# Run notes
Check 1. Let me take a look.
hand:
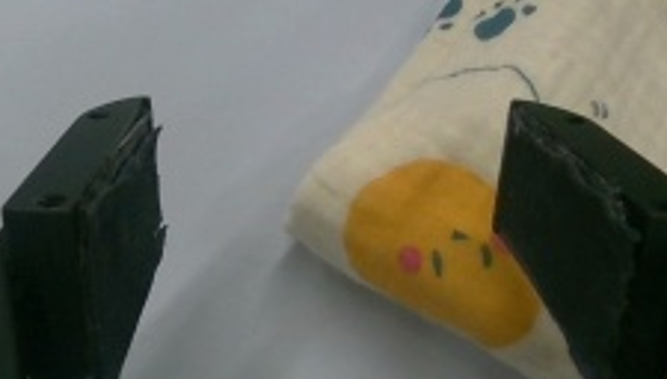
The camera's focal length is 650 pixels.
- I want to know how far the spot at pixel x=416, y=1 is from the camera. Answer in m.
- Its depth is about 0.19 m.
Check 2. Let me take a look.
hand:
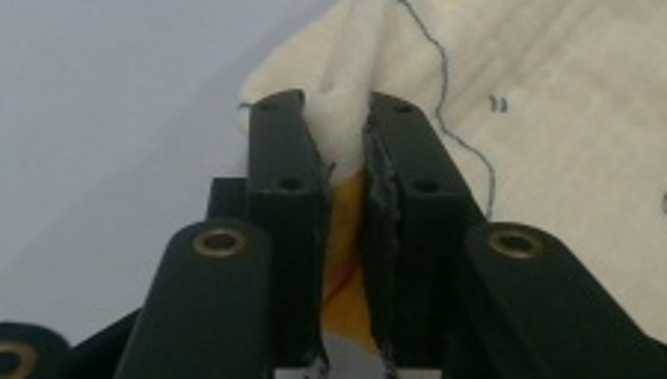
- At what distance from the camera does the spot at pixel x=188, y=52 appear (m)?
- Depth: 0.15 m.
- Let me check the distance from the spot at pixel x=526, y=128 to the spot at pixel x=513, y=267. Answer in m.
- ~0.06 m
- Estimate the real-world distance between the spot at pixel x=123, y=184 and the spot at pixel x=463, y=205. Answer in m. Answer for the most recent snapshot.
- Estimated: 0.08 m.
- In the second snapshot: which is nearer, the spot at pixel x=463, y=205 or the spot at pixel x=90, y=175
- Closer: the spot at pixel x=463, y=205
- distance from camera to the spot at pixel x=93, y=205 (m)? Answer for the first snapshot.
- 0.07 m.
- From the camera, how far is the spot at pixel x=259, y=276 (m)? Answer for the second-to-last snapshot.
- Its depth is about 0.14 m.
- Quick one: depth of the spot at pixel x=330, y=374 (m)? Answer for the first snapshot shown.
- It's roughly 0.13 m from the lens.
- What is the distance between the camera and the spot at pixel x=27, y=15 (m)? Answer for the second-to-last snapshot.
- It's roughly 0.17 m from the lens.
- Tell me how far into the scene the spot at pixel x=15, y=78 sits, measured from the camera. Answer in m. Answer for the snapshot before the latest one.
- The camera is 0.16 m from the spot at pixel x=15, y=78.
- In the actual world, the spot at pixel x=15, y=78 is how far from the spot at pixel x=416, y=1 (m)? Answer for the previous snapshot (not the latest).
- Approximately 0.11 m.
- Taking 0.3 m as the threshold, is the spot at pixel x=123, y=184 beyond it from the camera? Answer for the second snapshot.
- no
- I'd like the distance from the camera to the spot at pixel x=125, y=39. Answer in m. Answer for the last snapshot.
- 0.14 m or so.
